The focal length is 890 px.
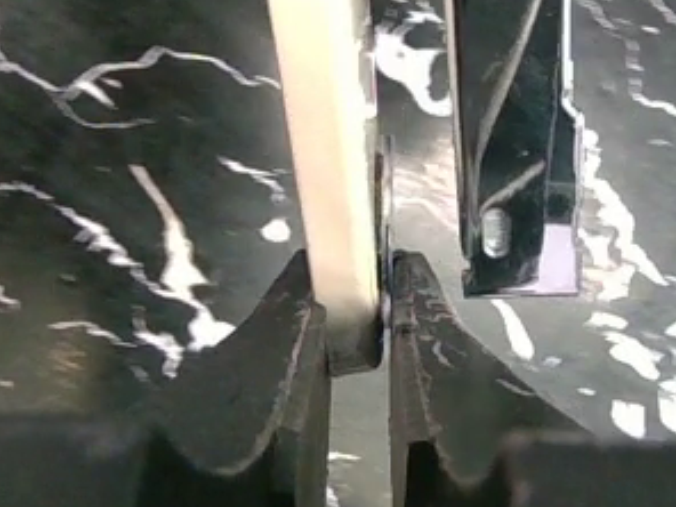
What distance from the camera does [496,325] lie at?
9.82 inches

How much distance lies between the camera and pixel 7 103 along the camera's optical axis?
21.6cm

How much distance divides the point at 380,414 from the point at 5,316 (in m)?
0.100

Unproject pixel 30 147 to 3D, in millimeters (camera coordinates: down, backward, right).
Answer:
(-26, -219, -75)

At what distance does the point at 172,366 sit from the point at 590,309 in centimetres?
11.7

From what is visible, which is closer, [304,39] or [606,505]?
[606,505]

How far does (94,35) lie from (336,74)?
0.457 ft

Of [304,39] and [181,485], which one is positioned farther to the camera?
[304,39]

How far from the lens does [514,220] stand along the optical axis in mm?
125

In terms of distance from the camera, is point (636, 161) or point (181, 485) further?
point (636, 161)

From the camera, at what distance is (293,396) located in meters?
0.092

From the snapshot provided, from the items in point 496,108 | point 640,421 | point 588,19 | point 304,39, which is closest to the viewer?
point 304,39

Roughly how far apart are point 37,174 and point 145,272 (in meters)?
0.036

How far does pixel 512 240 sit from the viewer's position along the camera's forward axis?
0.126 metres

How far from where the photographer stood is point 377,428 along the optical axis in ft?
0.809

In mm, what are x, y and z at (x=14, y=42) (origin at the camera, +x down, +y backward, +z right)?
(-51, -214, -78)

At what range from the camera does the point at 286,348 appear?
10.3cm

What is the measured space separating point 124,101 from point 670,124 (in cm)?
15.2

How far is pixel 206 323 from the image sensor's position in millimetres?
233

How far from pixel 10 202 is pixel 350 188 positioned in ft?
0.462

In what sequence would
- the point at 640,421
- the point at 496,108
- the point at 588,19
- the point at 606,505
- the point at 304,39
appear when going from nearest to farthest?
the point at 606,505 → the point at 304,39 → the point at 496,108 → the point at 588,19 → the point at 640,421

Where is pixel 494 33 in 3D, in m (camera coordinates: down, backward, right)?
(-0.028, -0.112, 0.020)

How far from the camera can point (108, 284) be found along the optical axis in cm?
22.7
